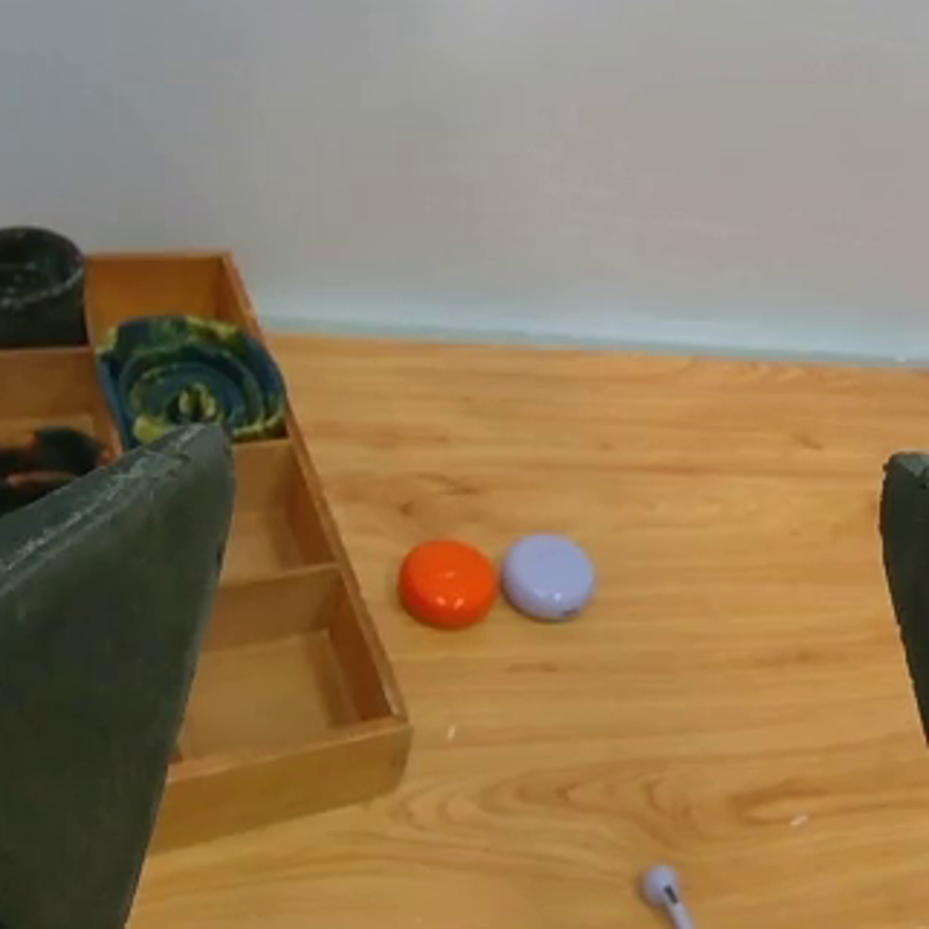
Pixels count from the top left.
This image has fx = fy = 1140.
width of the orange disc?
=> 47 millimetres.
